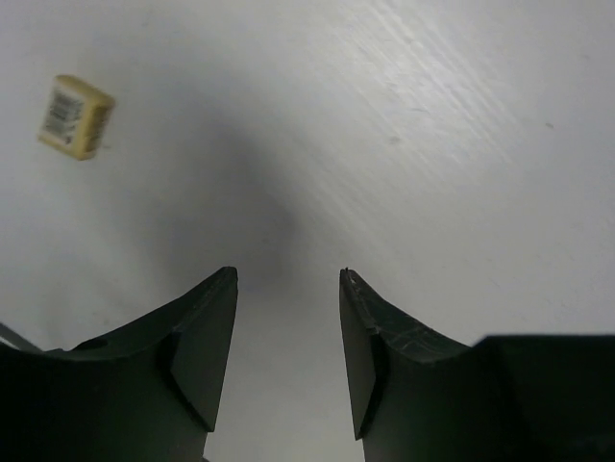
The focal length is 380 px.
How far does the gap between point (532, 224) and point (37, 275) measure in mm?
277

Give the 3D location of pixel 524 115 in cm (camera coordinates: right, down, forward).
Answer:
(10.8, -5.7, 18.0)

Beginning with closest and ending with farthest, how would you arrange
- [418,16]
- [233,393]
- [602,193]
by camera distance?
[418,16] < [602,193] < [233,393]

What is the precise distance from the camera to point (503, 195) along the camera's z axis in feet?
0.64

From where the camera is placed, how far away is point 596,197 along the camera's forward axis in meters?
0.19

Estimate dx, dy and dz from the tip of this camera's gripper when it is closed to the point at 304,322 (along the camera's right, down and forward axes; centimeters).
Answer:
(0.8, 3.5, 7.3)

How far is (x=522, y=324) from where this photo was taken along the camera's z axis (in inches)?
8.71

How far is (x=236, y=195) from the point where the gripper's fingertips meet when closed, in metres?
0.07

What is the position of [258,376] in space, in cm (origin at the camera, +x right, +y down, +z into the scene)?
(-2.6, 8.9, 23.7)

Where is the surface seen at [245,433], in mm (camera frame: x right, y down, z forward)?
(-37, 135, 254)

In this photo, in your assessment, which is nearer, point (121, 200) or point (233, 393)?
point (121, 200)

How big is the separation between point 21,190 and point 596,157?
296 mm

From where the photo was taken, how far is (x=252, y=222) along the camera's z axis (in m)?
0.20

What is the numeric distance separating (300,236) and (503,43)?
131 millimetres

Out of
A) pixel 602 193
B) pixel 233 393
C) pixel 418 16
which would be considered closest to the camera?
pixel 418 16

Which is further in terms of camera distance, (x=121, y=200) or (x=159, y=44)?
(x=121, y=200)

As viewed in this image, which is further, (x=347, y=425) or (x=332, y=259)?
(x=347, y=425)

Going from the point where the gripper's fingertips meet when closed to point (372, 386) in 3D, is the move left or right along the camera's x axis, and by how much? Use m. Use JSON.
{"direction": "right", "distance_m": 0.020}

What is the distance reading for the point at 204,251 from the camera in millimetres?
208

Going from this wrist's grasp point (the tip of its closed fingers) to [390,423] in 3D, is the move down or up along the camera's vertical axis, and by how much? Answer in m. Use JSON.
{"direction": "down", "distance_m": 0.017}

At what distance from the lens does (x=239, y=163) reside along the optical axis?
0.19m

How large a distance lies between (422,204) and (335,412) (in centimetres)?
14.7

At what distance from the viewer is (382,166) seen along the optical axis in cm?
19.0

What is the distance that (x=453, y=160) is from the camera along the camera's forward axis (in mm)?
188

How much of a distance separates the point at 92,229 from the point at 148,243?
31 millimetres

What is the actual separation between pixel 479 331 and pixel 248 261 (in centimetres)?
14.2

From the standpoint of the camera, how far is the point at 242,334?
0.23 meters
